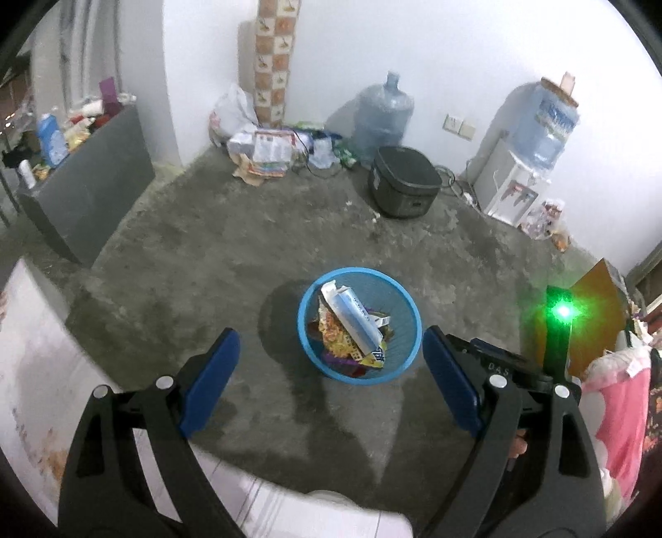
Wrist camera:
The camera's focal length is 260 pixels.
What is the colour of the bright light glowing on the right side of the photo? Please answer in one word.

Green

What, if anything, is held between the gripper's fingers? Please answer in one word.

Nothing

The spot at x=479, y=295 — depth?

32.8 in

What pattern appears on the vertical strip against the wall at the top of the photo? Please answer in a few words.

Brown and cream checks

